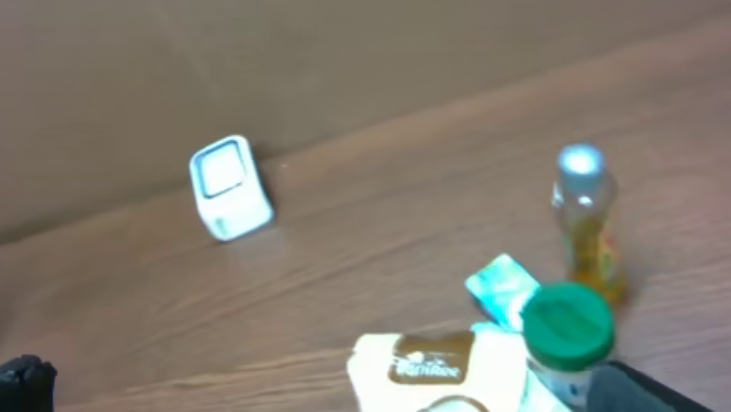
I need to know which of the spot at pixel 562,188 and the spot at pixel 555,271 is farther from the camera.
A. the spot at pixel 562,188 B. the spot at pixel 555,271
B
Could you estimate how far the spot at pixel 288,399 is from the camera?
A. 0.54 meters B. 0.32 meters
A
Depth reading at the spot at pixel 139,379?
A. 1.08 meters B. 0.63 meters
B
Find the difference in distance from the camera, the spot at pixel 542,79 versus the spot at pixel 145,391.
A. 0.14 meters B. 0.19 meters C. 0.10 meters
A
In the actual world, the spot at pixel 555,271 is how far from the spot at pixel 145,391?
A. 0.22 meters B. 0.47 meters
B
